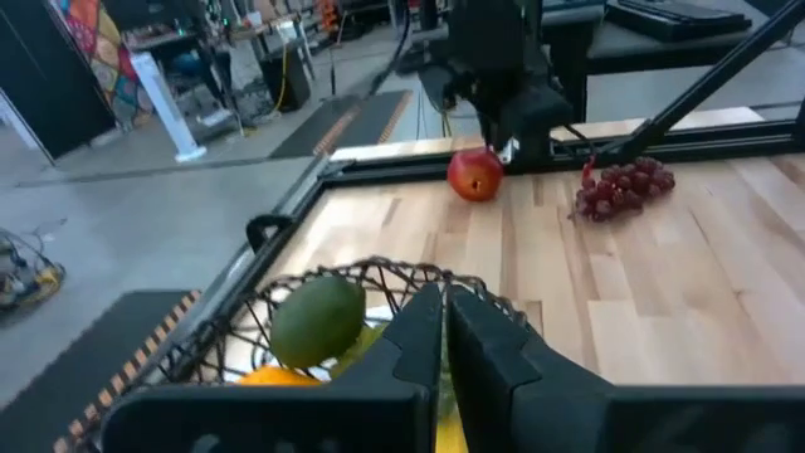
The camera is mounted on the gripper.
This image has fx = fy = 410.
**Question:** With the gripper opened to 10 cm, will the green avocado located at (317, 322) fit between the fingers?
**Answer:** yes

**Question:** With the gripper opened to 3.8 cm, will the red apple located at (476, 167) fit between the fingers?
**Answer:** no

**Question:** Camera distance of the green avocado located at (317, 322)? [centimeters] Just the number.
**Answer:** 30.7

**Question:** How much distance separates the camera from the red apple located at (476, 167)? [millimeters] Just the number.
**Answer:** 566

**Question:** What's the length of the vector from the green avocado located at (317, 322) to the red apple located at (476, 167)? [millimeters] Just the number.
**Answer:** 344

